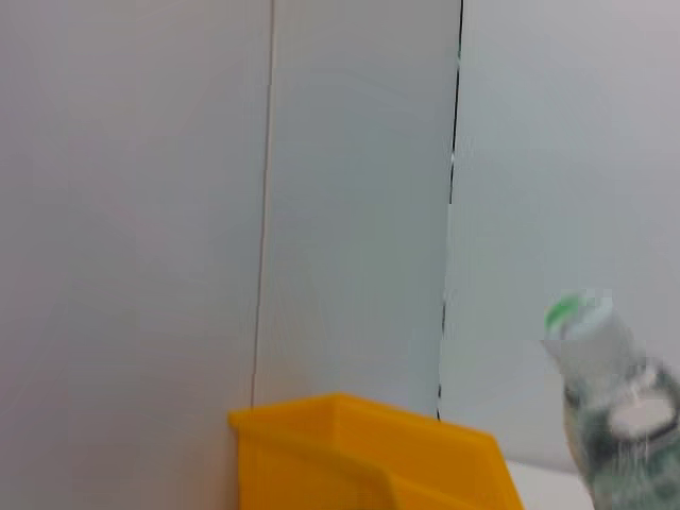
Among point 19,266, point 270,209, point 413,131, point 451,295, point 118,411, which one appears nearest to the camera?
point 19,266

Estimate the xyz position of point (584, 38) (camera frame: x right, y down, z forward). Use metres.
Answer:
(0.322, -0.280, 0.836)

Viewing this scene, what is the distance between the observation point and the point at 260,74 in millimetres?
571

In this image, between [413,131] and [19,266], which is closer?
[19,266]

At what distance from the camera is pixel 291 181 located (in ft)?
2.02

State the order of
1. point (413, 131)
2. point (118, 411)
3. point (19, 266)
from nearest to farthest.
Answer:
point (19, 266)
point (118, 411)
point (413, 131)

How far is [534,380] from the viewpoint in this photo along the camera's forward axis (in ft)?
2.85

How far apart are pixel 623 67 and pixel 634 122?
71mm

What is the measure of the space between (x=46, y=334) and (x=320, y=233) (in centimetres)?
30.7

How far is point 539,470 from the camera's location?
31.31 inches

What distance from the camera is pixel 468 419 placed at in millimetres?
916

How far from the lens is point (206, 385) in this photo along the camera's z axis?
0.54m

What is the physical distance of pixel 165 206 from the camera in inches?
19.29

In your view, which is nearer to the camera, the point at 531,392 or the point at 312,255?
the point at 312,255

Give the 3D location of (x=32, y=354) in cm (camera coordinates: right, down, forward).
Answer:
(-18.8, 6.1, 41.0)

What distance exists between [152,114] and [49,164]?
92 mm

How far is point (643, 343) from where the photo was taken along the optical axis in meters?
0.80

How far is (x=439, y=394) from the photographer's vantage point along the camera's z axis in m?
0.94

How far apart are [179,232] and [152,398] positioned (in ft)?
0.42

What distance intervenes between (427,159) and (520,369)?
0.31 metres

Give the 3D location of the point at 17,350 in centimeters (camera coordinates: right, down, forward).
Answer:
(-19.3, 5.7, 40.1)

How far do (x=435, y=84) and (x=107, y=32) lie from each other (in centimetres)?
51.5

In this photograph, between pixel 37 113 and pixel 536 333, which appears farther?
pixel 536 333
